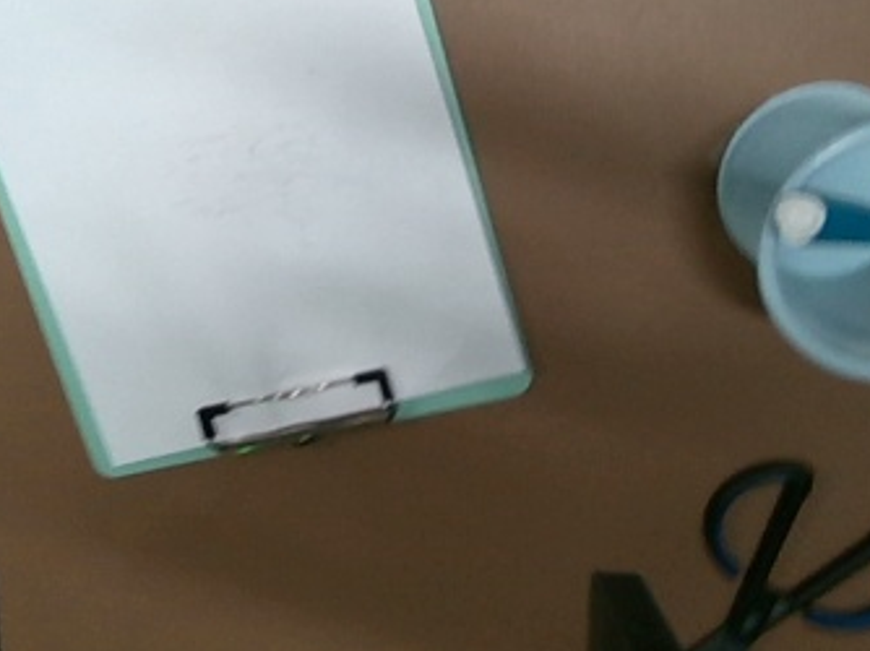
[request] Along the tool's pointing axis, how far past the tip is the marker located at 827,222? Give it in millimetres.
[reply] 177 millimetres
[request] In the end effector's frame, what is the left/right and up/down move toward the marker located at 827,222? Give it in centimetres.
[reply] Right 16.6 centimetres / up 4.1 centimetres
